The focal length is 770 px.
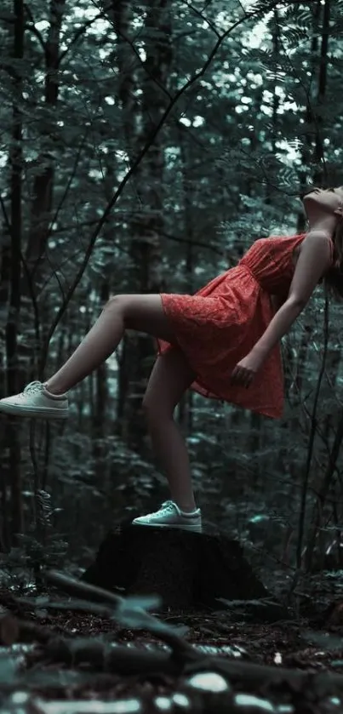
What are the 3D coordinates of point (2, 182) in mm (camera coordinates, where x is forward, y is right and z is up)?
(5602, -1231, 1268)

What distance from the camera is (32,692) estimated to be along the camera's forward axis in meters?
1.49

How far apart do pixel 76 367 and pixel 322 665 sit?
1.80 metres

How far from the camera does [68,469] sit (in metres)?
8.81

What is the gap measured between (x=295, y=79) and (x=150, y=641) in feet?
11.0

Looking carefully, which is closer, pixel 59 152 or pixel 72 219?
pixel 59 152

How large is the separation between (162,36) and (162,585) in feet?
9.21

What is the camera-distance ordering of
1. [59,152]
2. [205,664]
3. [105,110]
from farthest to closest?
[59,152], [105,110], [205,664]

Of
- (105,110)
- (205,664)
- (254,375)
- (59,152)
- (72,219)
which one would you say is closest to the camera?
(205,664)

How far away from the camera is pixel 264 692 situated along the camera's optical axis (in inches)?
62.0

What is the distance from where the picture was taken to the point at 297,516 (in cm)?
702

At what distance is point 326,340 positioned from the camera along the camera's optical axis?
4.38 m

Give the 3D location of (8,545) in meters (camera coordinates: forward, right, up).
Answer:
(5.65, -1.19, -1.38)

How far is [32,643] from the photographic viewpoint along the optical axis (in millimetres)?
1915

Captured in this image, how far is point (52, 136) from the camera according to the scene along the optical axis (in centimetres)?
496

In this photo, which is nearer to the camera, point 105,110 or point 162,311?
point 162,311

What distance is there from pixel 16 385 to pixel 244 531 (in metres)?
2.61

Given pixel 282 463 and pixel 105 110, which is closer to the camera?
pixel 105 110

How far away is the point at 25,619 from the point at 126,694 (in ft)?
3.76

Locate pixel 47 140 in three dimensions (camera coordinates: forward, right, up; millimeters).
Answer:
(4711, -759, 1321)

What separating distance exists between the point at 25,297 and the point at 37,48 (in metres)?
2.38

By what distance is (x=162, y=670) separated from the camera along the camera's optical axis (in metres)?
1.67

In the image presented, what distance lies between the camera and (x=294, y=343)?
534 centimetres
